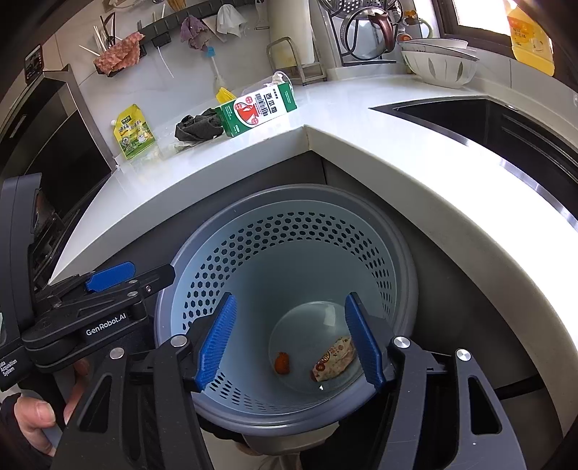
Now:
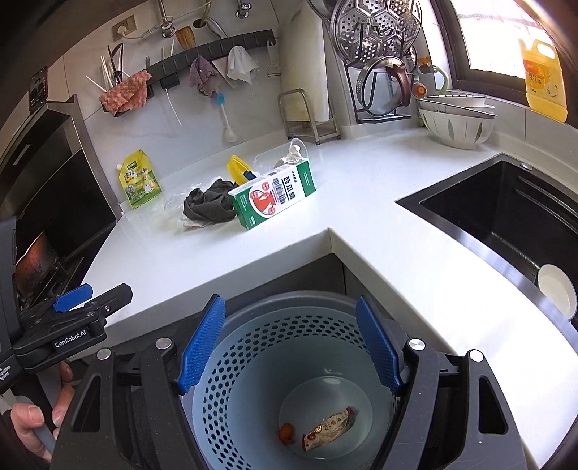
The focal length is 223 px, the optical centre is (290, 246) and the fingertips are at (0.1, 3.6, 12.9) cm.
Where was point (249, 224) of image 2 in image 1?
[233, 131]
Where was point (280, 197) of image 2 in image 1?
[262, 110]
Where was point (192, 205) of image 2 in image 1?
[183, 128]
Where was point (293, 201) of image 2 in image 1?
[275, 114]
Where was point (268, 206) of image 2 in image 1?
[251, 116]
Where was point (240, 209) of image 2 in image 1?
[225, 118]
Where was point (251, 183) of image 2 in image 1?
[237, 98]
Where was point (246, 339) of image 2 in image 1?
[230, 242]
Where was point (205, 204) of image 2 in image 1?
[194, 124]
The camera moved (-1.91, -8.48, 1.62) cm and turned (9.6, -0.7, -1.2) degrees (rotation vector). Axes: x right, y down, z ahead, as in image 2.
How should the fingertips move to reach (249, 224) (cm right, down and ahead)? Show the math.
In image 1: (233, 131)
Lens distortion: too large to triangulate
Depth by eye: about 28.2 cm
Right of the camera: about -5.3 cm
Down from the camera: about -2.9 cm
Offset = (right, down, depth) - fingertips = (-5.3, -2.9, 28.2) - (0.1, 3.6, 12.9) = (-5.4, -6.5, 15.3) cm
Between the fingers? no
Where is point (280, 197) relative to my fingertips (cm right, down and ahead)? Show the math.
In image 1: (262, 110)
Lens distortion: too large to triangulate
Depth by eye: about 29.5 cm
Right of the camera = (x - centre x) * depth / focal length = (280 - 290) * 29.5 / 223 = -1.3 cm
Down from the camera = (y - centre y) * depth / focal length = (197 - 246) * 29.5 / 223 = -6.5 cm
Offset = (right, down, depth) - fingertips = (-1.3, -6.5, 29.5) - (0.1, 3.6, 12.9) = (-1.4, -10.1, 16.6) cm
Between the fingers? no
